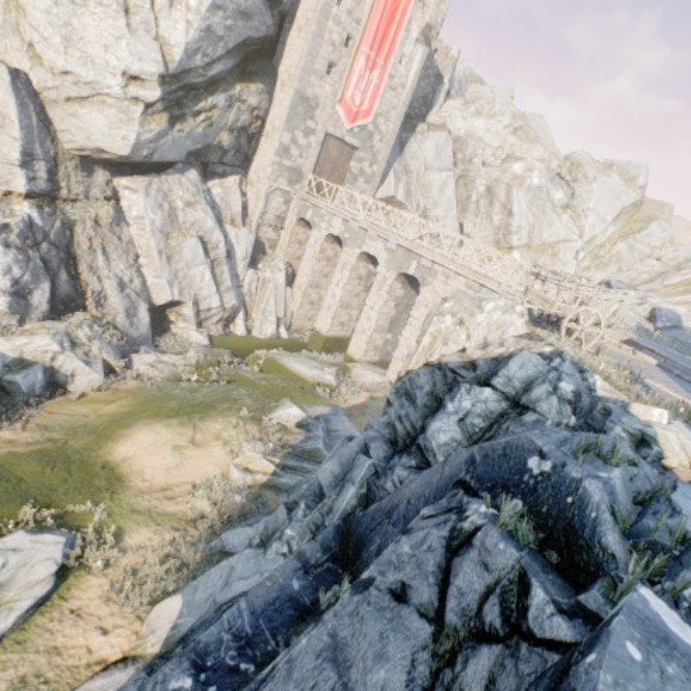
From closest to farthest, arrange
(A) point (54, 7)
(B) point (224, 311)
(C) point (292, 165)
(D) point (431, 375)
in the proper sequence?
(D) point (431, 375) < (A) point (54, 7) < (B) point (224, 311) < (C) point (292, 165)

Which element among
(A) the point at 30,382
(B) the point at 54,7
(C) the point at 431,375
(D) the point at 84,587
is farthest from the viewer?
(B) the point at 54,7

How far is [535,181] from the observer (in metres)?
35.4

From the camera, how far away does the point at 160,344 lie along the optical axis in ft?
71.3

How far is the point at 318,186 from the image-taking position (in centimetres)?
2896

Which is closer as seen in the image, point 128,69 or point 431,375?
point 431,375

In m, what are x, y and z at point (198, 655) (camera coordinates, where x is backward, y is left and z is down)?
(-5.09, 1.49, 3.18)

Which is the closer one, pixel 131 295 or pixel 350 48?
pixel 131 295

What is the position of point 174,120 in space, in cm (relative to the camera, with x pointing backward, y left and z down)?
(-2137, 814, -1091)

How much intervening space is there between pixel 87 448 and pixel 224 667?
11.1 m

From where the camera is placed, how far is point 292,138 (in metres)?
25.9

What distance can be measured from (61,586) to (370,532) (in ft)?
24.0

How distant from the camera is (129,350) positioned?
787 inches

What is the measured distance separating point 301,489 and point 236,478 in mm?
1906

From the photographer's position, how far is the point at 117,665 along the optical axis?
8680 millimetres

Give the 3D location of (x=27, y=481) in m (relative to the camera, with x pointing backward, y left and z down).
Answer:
(-12.64, 8.19, 3.43)

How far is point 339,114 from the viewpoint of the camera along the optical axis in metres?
27.0

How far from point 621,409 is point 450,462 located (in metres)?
2.99

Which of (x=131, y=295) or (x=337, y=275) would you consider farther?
(x=337, y=275)

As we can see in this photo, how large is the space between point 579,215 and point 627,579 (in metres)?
38.3

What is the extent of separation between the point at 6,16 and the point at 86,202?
24.4ft

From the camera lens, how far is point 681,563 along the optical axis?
318 cm

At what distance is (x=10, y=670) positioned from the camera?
8.59m
